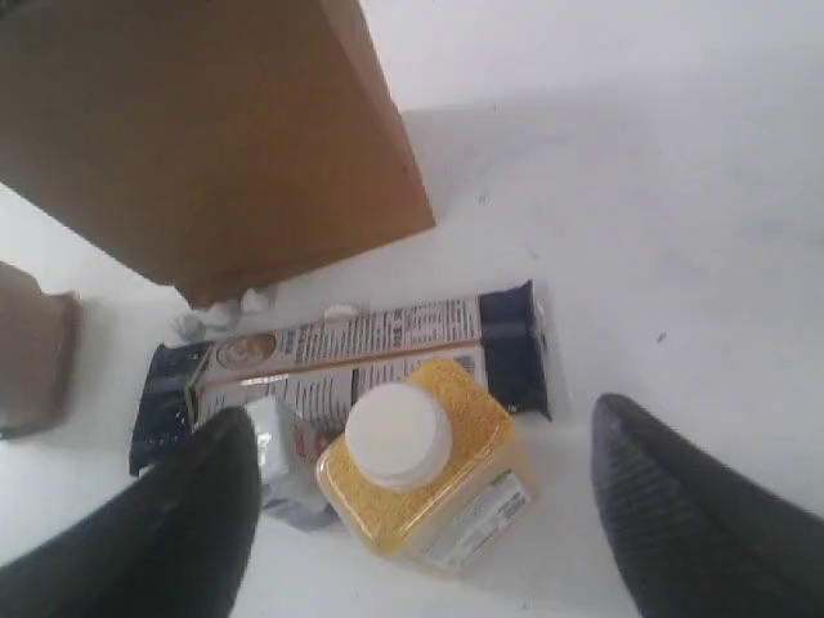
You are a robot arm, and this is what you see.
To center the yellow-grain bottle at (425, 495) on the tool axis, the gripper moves 0.6 centimetres to the right and 9.5 centimetres down.
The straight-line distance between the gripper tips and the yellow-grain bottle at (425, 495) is 14.4 centimetres.
